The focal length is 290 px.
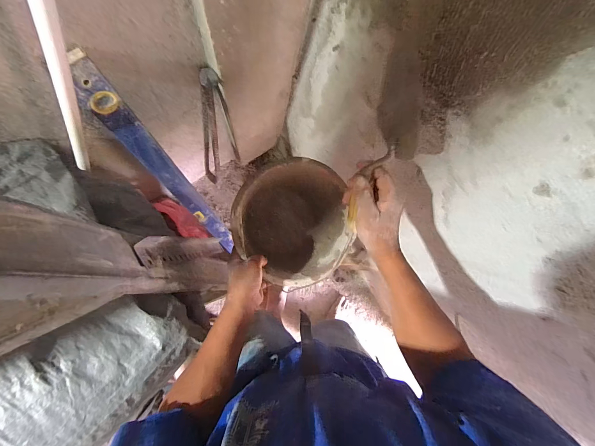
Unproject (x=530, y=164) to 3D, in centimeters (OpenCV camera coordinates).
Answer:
(26.4, -6.6, 33.3)

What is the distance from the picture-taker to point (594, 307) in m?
0.37

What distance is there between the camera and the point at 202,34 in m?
0.51

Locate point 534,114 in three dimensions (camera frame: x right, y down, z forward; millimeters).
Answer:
(238, -110, 296)

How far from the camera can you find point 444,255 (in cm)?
62.2

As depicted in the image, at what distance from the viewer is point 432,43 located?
350 mm

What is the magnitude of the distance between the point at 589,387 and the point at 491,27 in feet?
1.80

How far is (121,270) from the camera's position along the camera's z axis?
0.32m

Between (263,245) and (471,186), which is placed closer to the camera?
(471,186)

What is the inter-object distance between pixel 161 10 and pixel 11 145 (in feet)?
1.09

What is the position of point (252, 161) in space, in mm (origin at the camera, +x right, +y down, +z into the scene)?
(-214, -290, 1391)

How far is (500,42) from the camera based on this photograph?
28.3cm

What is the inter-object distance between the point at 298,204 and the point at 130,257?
449 mm

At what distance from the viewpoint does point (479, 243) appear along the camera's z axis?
0.50 meters

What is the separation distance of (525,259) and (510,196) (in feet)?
0.38

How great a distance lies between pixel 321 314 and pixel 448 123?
3.573 ft

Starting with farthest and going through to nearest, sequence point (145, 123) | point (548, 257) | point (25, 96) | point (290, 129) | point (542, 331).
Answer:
1. point (290, 129)
2. point (145, 123)
3. point (542, 331)
4. point (25, 96)
5. point (548, 257)

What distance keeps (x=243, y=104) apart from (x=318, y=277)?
49.2cm

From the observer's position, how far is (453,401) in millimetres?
398

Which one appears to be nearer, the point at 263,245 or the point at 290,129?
the point at 263,245

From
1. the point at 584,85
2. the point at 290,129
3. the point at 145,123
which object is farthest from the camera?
the point at 290,129

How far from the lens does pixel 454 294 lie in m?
0.68

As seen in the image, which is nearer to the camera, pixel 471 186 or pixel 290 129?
pixel 471 186
